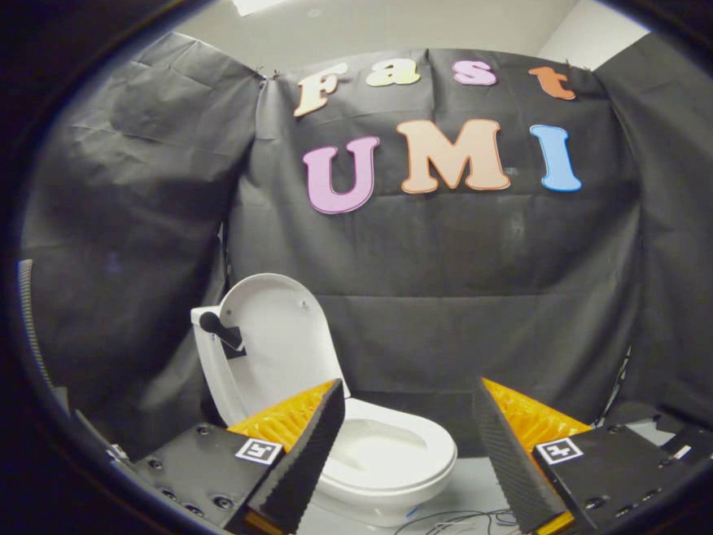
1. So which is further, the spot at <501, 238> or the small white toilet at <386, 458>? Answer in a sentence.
The spot at <501, 238> is further.
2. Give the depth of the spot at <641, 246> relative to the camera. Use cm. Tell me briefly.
Depth: 54.7cm.
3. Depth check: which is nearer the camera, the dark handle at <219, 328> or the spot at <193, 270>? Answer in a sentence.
The dark handle at <219, 328> is closer to the camera.
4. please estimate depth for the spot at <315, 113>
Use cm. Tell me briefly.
Estimated at 92.0cm.
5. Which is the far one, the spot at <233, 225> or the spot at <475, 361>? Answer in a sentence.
The spot at <233, 225> is further away.
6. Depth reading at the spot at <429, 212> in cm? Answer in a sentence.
It's about 80.3cm away.
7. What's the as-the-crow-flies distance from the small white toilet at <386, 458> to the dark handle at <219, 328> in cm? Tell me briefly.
Looks like 53.2cm.
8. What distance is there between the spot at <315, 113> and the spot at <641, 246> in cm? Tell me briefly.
roughly 141.4cm
